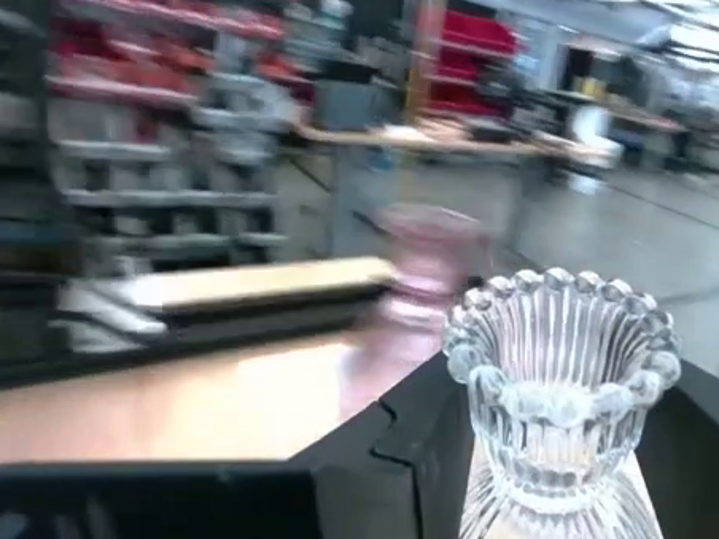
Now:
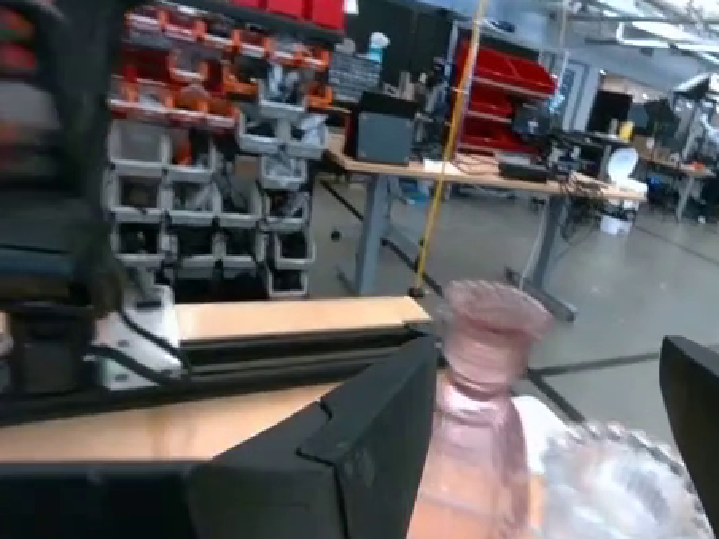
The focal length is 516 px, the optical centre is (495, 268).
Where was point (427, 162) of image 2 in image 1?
[389, 129]
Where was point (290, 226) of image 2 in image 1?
[254, 201]
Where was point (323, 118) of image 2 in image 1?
[280, 88]
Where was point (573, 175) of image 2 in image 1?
[537, 135]
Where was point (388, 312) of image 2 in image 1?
[356, 270]
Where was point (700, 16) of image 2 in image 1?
out of view
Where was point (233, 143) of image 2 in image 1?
[187, 119]
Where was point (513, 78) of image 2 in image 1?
[474, 39]
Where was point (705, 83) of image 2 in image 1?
[667, 35]
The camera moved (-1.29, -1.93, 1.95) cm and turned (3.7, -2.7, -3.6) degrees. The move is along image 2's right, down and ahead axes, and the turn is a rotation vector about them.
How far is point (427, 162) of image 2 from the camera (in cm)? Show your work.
In image 1: (389, 129)
Lens distortion: small
Without the rotation = (389, 129) rotated by (-3.7, 2.7, 3.6) degrees = (423, 160)
Shift in x = 423 − 427 = -4 px, too small to triangulate
Depth by eye ≈ 226.5 cm
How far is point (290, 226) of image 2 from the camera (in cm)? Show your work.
In image 1: (254, 201)
Lens distortion: small
Without the rotation = (254, 201) rotated by (-3.7, 2.7, 3.6) degrees = (288, 222)
Shift in y = 222 − 226 = -4 px, too small to triangulate
Depth by eye ≈ 203.9 cm
